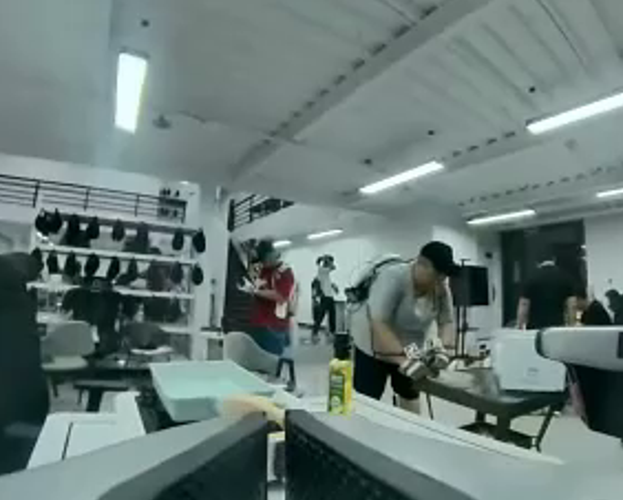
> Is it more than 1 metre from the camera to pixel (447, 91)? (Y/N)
Y
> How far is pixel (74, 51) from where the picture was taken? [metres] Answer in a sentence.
The camera is separated from pixel (74, 51) by 2.08 metres.
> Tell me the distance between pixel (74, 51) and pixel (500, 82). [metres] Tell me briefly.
Straight-line distance, pixel (74, 51) to pixel (500, 82): 3.66 metres.
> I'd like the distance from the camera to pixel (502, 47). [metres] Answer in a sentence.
The image puts pixel (502, 47) at a depth of 2.16 metres.
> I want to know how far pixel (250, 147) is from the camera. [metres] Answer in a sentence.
The camera is separated from pixel (250, 147) by 3.98 metres.
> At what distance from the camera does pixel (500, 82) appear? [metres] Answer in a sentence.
Pixel (500, 82) is at a depth of 2.58 metres.
